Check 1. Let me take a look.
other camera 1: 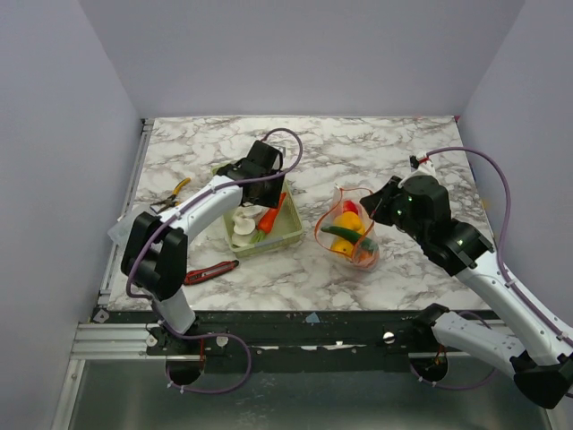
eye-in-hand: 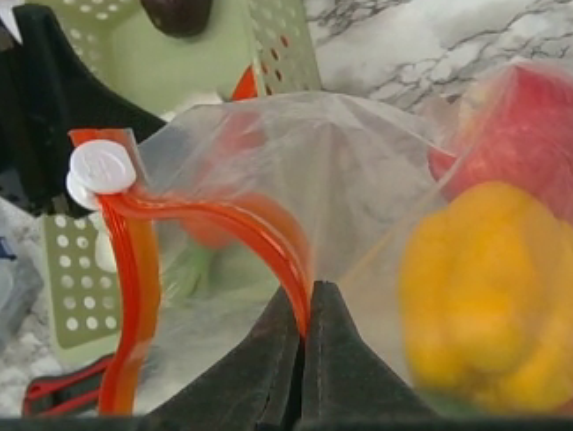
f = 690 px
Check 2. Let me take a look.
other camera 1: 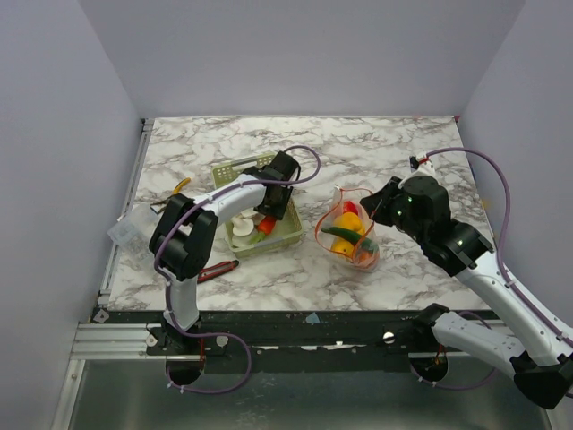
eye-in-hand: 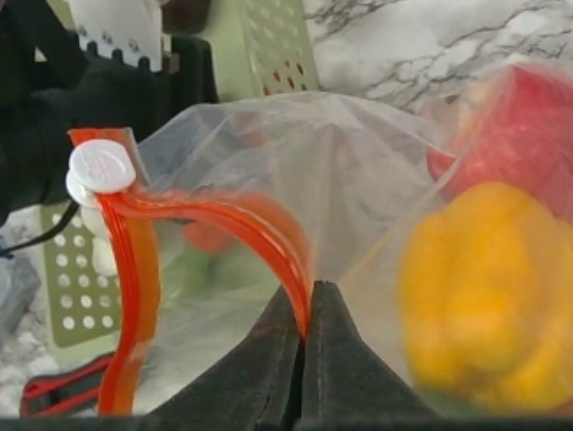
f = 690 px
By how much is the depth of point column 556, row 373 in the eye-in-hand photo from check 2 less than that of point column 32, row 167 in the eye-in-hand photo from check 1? 0.110 m
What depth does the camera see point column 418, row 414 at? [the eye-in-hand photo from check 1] 0.078 m
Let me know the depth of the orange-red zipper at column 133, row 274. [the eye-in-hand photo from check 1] 0.171 m
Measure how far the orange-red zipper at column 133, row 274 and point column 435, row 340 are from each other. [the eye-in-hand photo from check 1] 0.108 m
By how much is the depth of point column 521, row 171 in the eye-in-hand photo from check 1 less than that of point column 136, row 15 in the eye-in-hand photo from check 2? 0.076 m
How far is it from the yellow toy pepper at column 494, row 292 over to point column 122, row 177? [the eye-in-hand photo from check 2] 0.128 m
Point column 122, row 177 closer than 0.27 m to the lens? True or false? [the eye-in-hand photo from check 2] true
